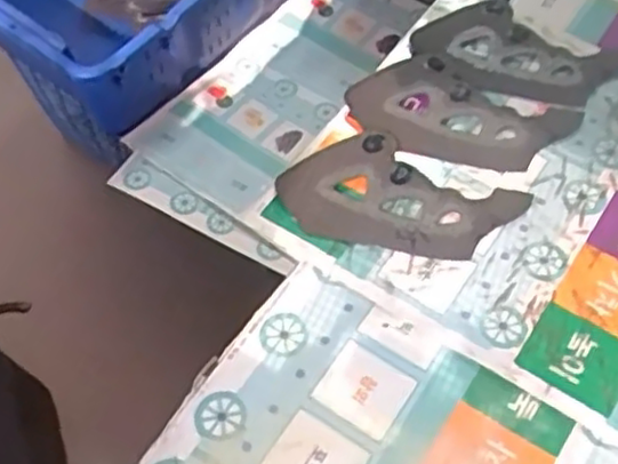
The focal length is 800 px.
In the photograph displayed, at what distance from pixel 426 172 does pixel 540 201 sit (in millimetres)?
113

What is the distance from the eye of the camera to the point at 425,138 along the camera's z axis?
2.550ft

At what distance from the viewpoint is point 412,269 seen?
0.699 metres

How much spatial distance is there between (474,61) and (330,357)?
36.7 centimetres

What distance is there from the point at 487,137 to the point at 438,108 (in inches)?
2.33

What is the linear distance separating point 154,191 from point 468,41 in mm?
559

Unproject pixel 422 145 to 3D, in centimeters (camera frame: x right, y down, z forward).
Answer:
(11.1, -8.4, 77.5)

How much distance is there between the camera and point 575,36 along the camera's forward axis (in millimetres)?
868

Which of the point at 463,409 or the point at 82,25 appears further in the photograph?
the point at 82,25

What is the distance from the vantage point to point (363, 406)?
2.087 ft

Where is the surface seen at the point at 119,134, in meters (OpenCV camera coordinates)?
(-0.290, -0.149, 1.247)

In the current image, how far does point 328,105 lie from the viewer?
51.01 inches

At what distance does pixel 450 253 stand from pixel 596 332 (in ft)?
0.473

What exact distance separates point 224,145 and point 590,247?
0.680 metres

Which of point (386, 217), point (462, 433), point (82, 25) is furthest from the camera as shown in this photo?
point (82, 25)

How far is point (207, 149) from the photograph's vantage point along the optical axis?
1254mm

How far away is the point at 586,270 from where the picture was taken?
0.704m

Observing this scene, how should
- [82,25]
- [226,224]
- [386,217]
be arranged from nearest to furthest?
[386,217], [226,224], [82,25]

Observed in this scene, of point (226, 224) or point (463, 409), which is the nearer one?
point (463, 409)

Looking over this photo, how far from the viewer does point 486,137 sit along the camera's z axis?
787 millimetres

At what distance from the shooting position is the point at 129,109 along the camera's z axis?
4.056 ft

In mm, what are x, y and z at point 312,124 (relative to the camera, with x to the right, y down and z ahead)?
(6, -172, 1276)
